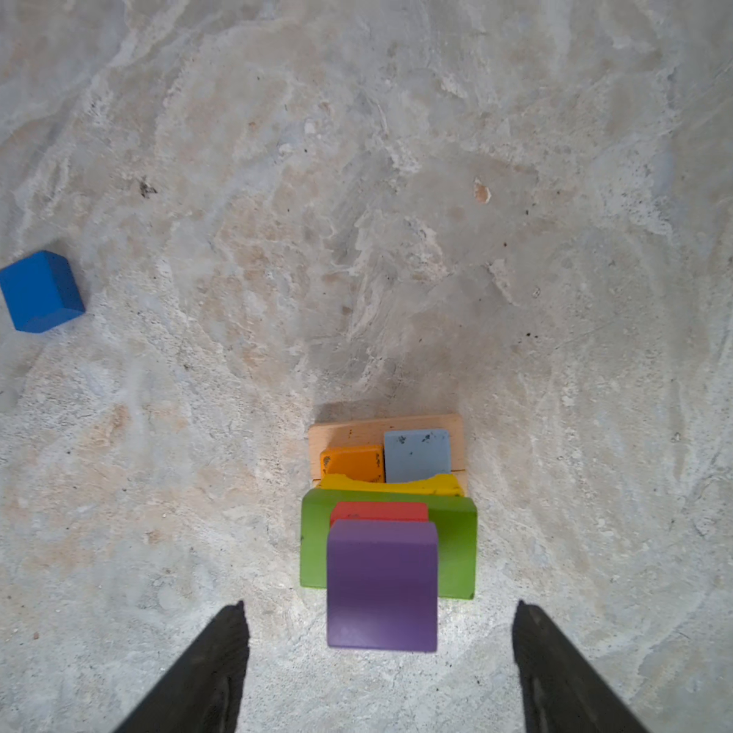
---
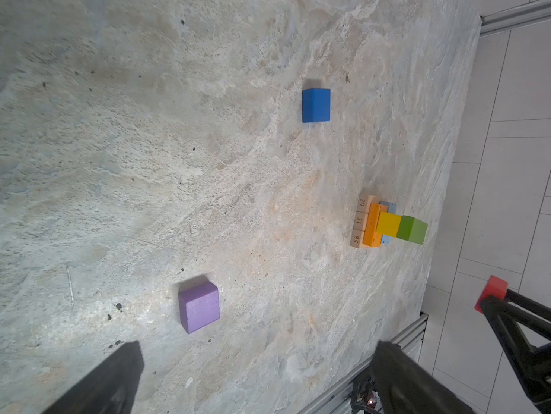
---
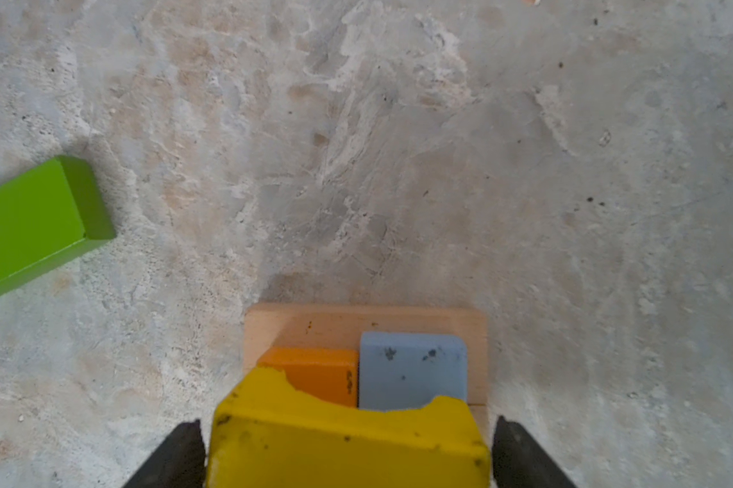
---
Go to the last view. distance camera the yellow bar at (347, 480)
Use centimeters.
7.8
